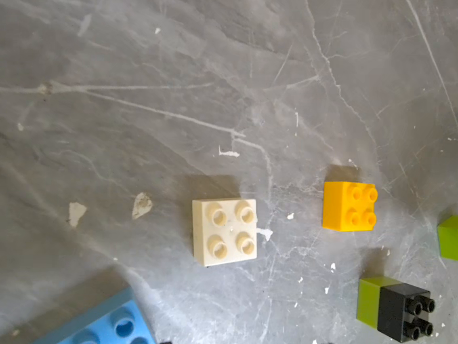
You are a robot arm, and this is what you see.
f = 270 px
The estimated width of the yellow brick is 3.5 centimeters.
